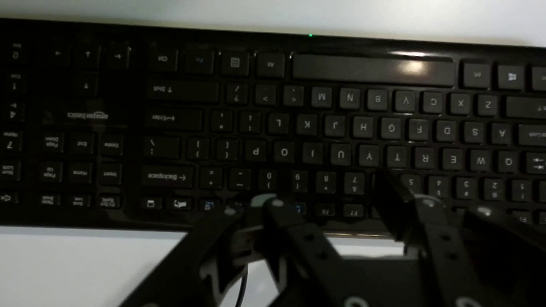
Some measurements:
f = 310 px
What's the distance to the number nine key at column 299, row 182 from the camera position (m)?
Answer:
Roughly 0.206 meters from the viewpoint.
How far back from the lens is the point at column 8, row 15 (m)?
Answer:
Roughly 0.218 meters.
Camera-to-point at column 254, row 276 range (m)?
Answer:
About 0.227 meters.
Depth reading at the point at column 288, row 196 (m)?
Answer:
Somewhere near 0.131 meters.
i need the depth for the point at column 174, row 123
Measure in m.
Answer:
Its depth is about 0.205 meters.
